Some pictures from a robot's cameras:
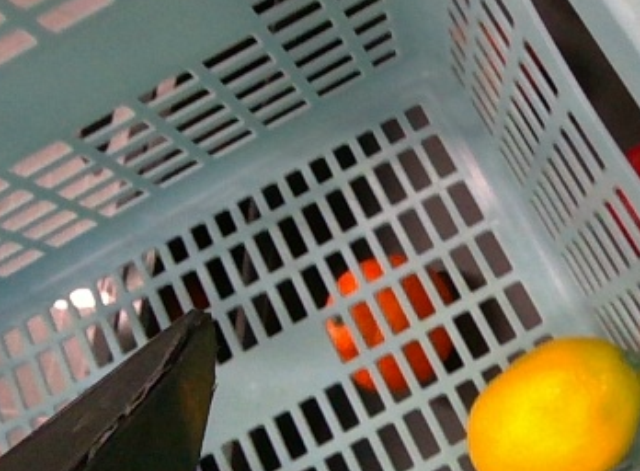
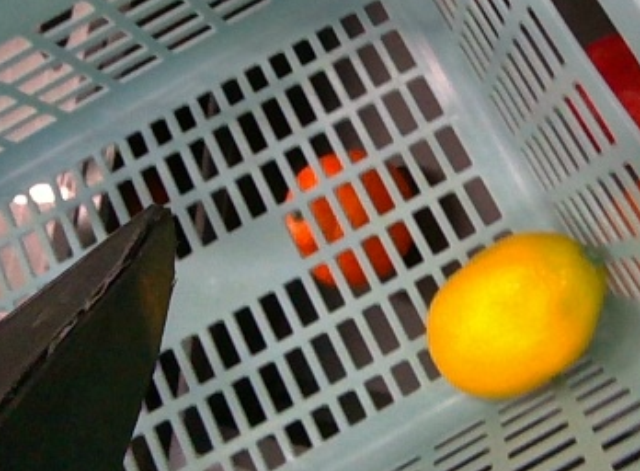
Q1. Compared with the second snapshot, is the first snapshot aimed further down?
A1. no

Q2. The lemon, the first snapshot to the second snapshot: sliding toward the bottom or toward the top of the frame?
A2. toward the top

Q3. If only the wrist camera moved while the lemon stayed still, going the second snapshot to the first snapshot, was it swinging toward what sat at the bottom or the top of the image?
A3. the top

